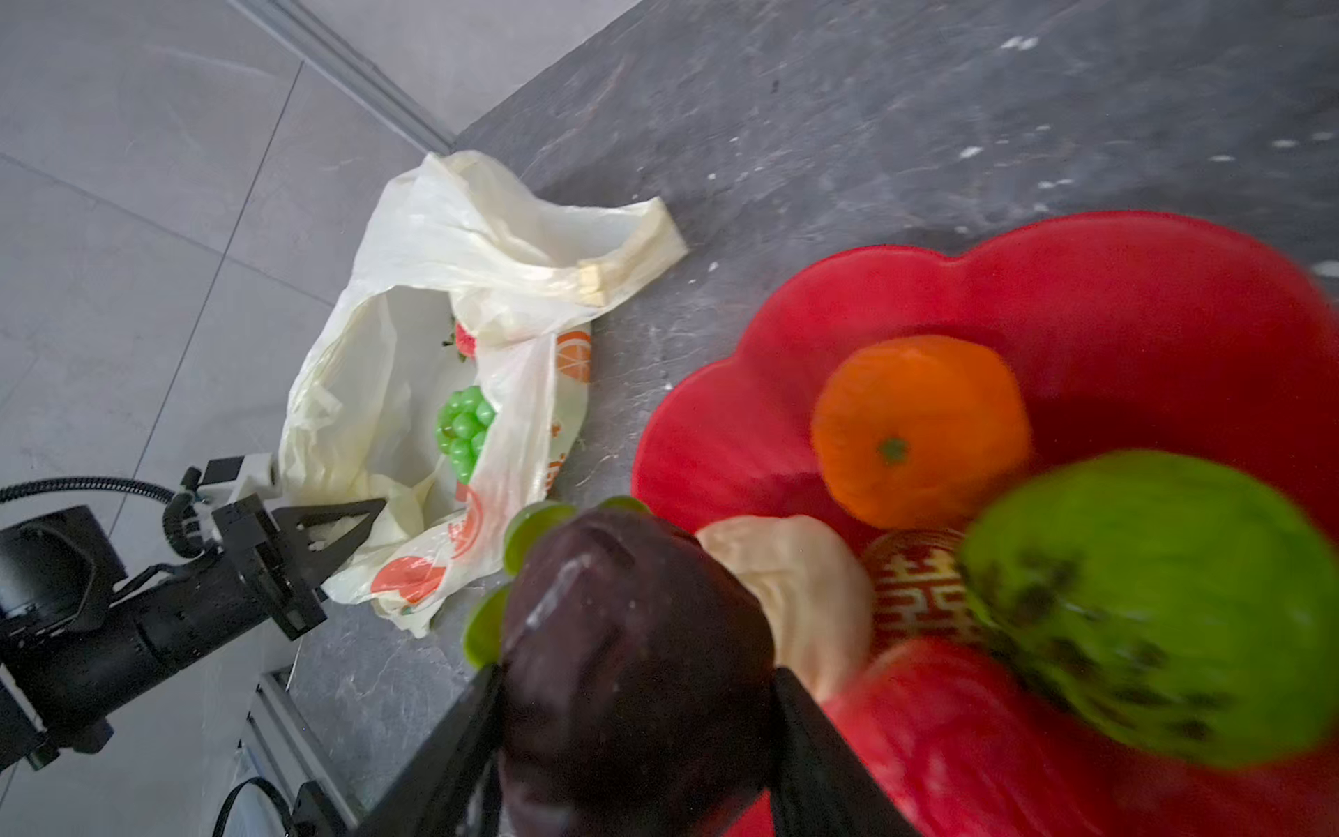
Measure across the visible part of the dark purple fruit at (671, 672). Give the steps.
Physical size ~ 4.8 cm
Opposite edges: (505, 672), (775, 672)
Size in the image = 775 - 505 = 270 px
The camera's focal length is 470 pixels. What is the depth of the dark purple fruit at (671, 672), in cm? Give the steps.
Depth = focal length * physical size / size in the image = 470 * 4.8 / 270 = 8.4 cm
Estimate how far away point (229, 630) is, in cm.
32.5
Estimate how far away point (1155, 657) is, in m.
0.10
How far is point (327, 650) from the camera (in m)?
0.49
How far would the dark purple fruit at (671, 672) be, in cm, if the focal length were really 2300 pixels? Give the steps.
Depth = focal length * physical size / size in the image = 2300 * 4.8 / 270 = 40.9 cm
